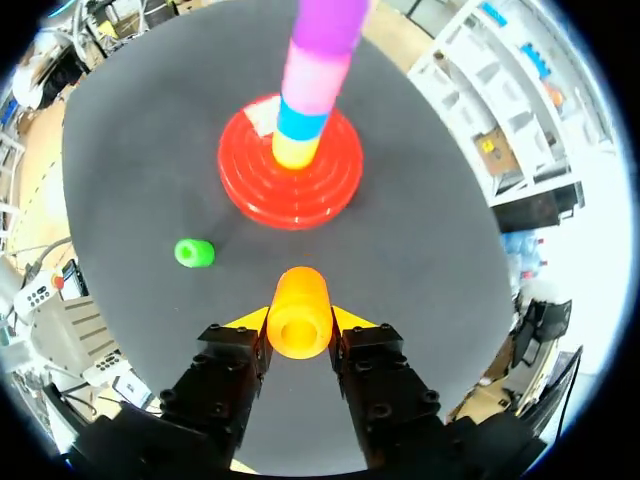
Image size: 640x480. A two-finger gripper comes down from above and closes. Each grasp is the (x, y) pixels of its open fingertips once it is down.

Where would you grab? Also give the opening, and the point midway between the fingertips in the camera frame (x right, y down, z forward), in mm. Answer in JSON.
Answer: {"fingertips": [[197, 230], [198, 276]], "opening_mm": 47, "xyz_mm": [-112, 20, 194]}

